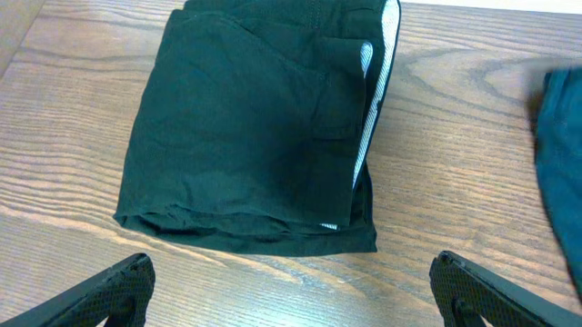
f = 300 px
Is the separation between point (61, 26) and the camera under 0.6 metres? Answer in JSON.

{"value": true}

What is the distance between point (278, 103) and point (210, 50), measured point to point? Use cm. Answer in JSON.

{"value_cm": 9.8}

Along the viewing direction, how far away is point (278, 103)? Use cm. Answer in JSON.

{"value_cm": 29.7}

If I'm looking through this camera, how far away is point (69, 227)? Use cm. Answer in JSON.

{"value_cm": 32.2}

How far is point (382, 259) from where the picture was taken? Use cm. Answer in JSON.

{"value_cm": 27.9}

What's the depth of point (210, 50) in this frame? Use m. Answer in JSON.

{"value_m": 0.316}

